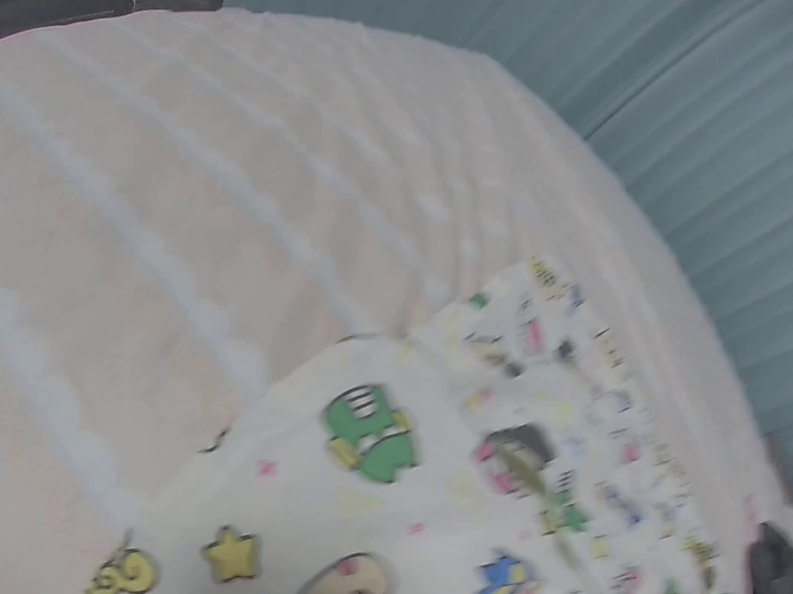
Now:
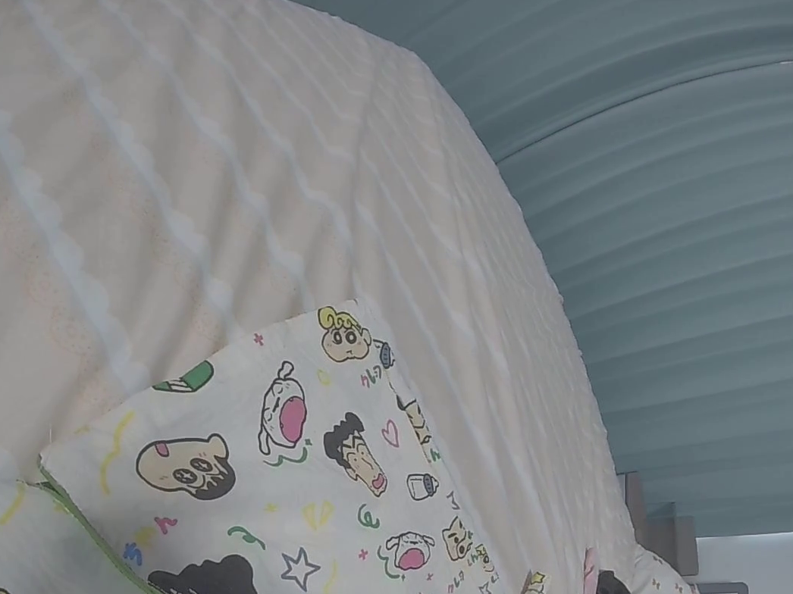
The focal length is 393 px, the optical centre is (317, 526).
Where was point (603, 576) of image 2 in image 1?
[764, 526]
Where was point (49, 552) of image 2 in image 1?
[430, 390]
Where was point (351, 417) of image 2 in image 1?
[567, 340]
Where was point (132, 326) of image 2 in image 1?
[427, 262]
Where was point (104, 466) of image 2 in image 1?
[445, 344]
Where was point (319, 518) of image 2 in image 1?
[567, 410]
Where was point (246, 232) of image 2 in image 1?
[464, 206]
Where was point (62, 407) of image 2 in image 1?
[403, 307]
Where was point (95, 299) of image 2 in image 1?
[398, 242]
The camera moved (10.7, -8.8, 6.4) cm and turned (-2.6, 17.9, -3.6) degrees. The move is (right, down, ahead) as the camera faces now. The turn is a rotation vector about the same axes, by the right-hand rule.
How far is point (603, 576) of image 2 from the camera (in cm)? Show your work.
Same point in image 1: (764, 526)
Lens distortion: too large to triangulate
Estimated depth ≈ 76.1 cm
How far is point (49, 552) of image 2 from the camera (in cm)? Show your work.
Same point in image 1: (430, 390)
Lens distortion: too large to triangulate
Estimated depth ≈ 13.7 cm
